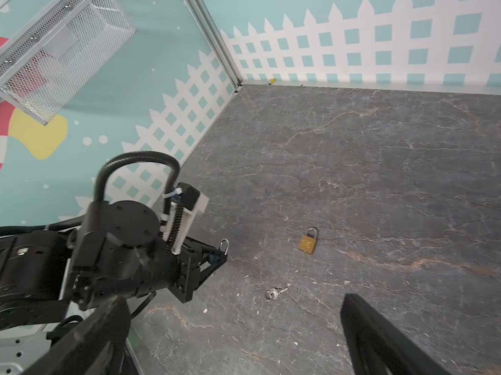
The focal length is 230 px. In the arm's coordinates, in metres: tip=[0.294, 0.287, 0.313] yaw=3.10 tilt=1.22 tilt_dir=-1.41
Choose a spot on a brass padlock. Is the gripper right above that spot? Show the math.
Brass padlock: pixel (307, 244)
Going straight down, the gripper lands at: (341, 361)
Offset right in the picture: about -0.008 m
Offset up in the picture: about 0.150 m
Picture right, in the arm's axes = (cos(yaw), sin(yaw)) = (cos(3.10), sin(3.10)) = (-0.999, 0.042)
Picture up, in the arm's axes = (-sin(yaw), cos(yaw)) = (-0.042, -0.999)
Move = offset right * picture right + offset up * picture up = -0.008 * (-0.999, 0.042) + 0.150 * (-0.042, -0.999) = (0.002, -0.150) m
Target = tip + move = (0.294, 0.287) + (0.002, -0.150) = (0.296, 0.137) m
Length of the move = sqrt(0.002^2 + (-0.150)^2) = 0.150 m
Lined up (within 0.02 m)? 0.150 >= 0.02, so no
